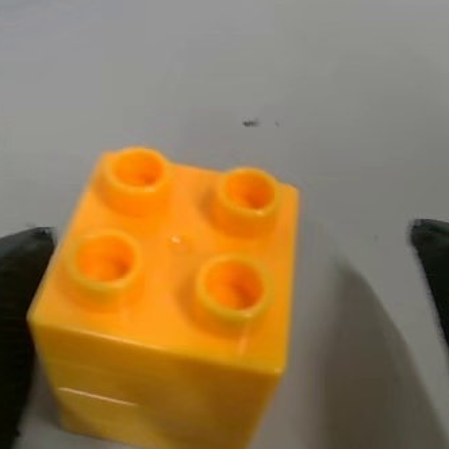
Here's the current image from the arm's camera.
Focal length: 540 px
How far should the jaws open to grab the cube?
approx. 3.4 cm

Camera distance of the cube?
approx. 7.2 cm

